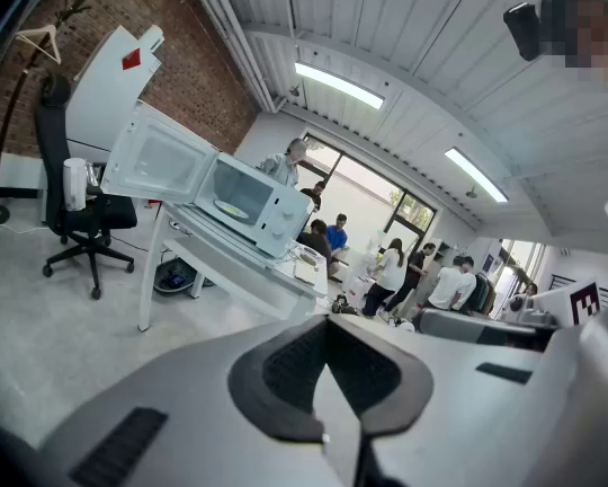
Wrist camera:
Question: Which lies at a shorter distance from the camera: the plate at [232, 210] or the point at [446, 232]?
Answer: the plate at [232, 210]

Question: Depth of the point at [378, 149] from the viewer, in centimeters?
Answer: 267.7 centimeters

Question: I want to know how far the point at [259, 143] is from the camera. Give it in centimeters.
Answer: 295.1 centimeters

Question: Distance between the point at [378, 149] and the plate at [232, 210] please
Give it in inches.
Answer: 121.8 inches

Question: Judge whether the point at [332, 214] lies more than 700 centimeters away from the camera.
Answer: no

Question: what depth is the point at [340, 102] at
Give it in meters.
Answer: 2.050 meters

